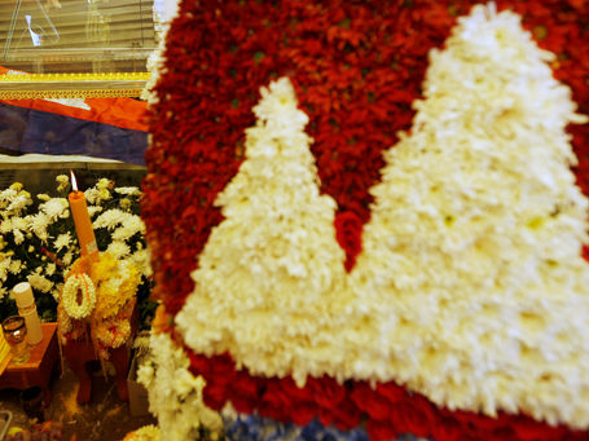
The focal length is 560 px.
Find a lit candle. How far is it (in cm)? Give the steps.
Location: (82, 220)
Edges: (71, 172), (89, 255)
Size in pixels = sqrt((89 - 71)^2 + (255 - 172)^2) = 85 px
Actual size ≈ 20.7 cm
Depth = focal length * actual size / size in pixels = 560 * 20.7 / 85 = 136.4 cm
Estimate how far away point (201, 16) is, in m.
0.833
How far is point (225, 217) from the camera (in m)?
0.828
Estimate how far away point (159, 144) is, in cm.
86.2
